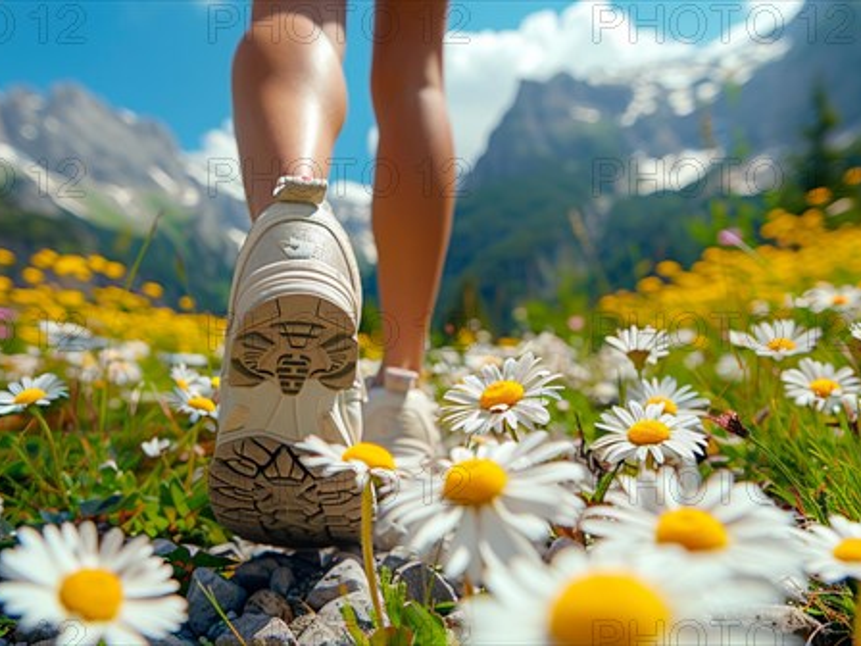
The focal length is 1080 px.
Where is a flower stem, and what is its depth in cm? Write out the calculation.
Location: (369, 550)
Edge pixels: (364, 485), (381, 627)
Apparent span = sqrt((381 - 364)^2 + (627 - 485)^2) = 143 px
Actual span ≈ 4.4 cm
Distance = focal length * actual span / apparent span = 1080 * 4.4 / 143 = 33.2 cm
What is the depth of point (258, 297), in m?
0.438
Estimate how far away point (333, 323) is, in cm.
44.8
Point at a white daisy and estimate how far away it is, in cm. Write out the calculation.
Location: (698, 523)
Edge pixels: (592, 508), (794, 541)
Apparent span = sqrt((794 - 592)^2 + (541 - 508)^2) = 205 px
Actual span ≈ 5.1 cm
Distance = focal length * actual span / apparent span = 1080 * 5.1 / 205 = 26.9 cm
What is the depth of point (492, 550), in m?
0.283
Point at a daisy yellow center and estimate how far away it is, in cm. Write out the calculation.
Location: (690, 529)
Edge pixels: (658, 523), (727, 537)
Apparent span = sqrt((727 - 658)^2 + (537 - 523)^2) = 70 px
Actual span ≈ 1.8 cm
Distance = focal length * actual span / apparent span = 1080 * 1.8 / 70 = 27.8 cm
